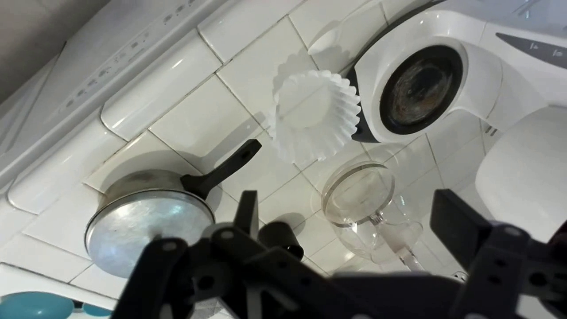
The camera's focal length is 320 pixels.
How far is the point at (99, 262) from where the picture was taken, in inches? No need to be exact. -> 16
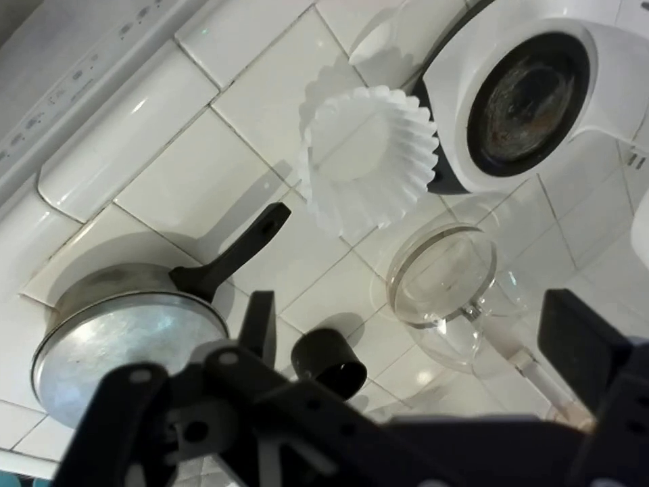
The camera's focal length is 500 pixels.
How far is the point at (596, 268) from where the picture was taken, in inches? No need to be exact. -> 31
